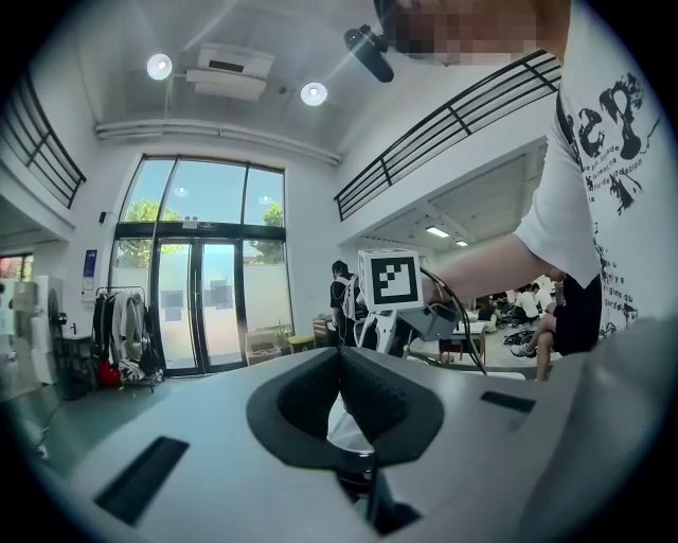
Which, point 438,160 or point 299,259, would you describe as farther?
point 299,259

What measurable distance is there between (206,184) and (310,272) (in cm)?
355.0

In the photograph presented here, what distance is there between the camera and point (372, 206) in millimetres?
3550

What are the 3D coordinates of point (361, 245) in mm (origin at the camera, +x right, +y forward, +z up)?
(716, 5066, 804)

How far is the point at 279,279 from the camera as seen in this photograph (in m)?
3.648

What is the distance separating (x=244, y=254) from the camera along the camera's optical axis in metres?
3.305

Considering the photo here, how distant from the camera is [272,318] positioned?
3.376 meters

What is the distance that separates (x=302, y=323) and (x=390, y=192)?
11.627 ft

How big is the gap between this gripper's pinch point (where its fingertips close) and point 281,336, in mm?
3539

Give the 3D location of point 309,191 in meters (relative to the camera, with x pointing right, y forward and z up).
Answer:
(-0.871, 4.382, 2.328)

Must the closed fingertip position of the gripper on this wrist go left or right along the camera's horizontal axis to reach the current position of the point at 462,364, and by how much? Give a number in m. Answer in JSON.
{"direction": "right", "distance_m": 1.847}

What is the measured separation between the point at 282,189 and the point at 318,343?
4.195 m

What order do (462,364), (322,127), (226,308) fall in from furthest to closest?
(322,127) > (226,308) > (462,364)

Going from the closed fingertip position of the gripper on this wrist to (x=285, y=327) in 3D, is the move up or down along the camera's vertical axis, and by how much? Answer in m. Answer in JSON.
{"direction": "down", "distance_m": 1.262}

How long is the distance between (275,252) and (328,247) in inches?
56.33

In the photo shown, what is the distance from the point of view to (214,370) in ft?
7.972

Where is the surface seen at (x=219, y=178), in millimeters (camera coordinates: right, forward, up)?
(-3110, 3249, 2390)

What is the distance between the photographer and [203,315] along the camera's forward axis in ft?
8.456

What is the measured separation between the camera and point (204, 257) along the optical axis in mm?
2793

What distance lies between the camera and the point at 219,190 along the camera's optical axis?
3.216 metres

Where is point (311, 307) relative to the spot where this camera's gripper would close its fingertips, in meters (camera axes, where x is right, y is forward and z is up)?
(-0.678, 3.692, -0.838)

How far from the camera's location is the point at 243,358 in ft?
9.220

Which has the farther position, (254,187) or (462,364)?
(254,187)

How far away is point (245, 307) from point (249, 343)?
883mm

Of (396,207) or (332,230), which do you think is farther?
(332,230)

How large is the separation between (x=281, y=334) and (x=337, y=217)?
3572mm

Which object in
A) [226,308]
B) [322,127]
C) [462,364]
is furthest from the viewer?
[322,127]
